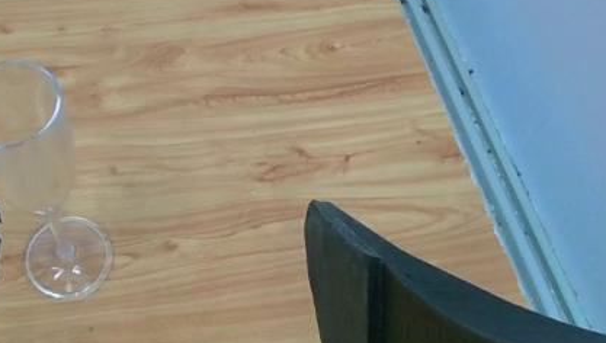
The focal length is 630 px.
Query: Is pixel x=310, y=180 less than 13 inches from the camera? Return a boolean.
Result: False
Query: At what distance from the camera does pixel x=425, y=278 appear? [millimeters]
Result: 104 millimeters.
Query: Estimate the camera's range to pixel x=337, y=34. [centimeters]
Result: 62.4 centimeters.
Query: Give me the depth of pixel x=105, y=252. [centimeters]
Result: 47.1 centimeters.
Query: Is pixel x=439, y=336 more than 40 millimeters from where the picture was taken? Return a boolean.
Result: True
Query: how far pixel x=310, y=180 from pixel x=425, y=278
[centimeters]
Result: 43.2 centimeters.
